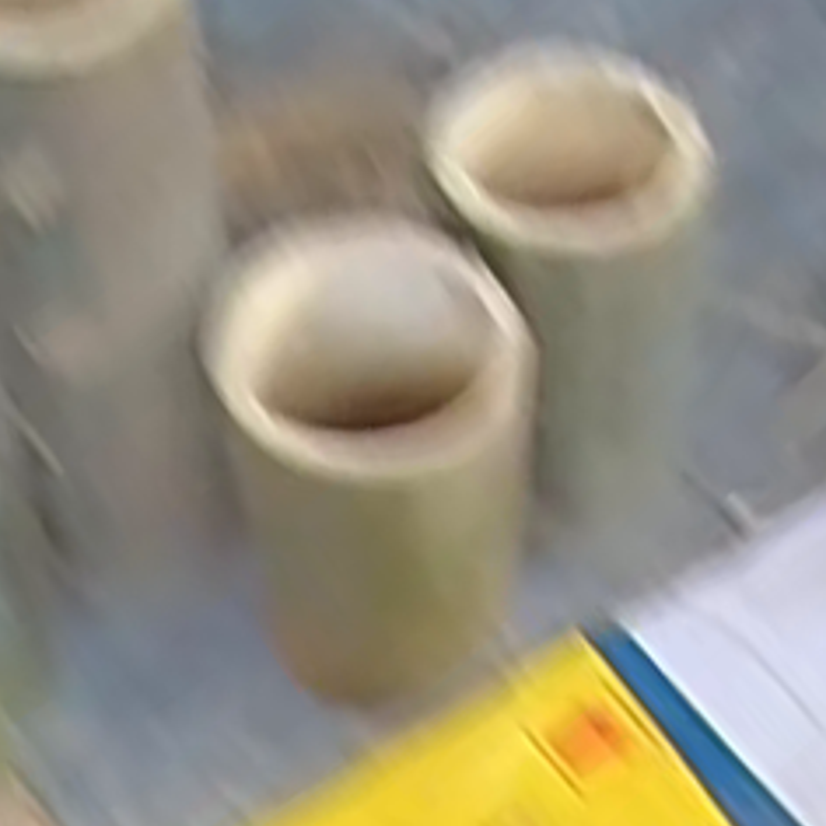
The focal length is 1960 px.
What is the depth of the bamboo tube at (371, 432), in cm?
68.4
